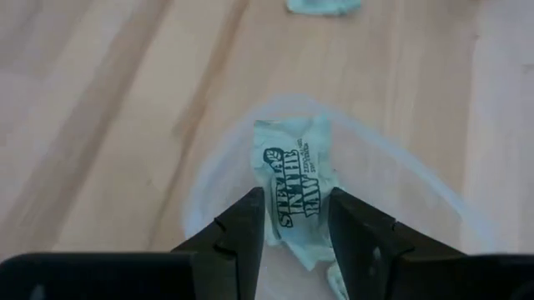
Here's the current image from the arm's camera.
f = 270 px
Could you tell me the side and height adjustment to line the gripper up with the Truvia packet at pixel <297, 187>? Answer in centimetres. Right 0.1 centimeters, up 0.6 centimeters.
